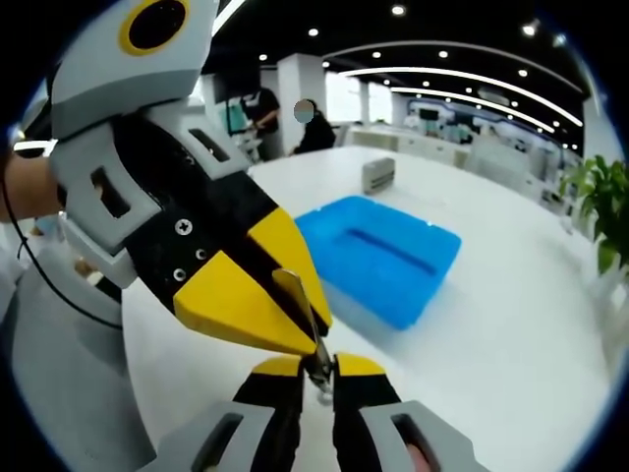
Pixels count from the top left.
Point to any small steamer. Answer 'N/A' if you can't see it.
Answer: N/A
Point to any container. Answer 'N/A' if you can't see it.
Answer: x=383, y=300
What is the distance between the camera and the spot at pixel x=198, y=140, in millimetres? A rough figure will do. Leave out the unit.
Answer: 69
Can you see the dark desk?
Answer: no
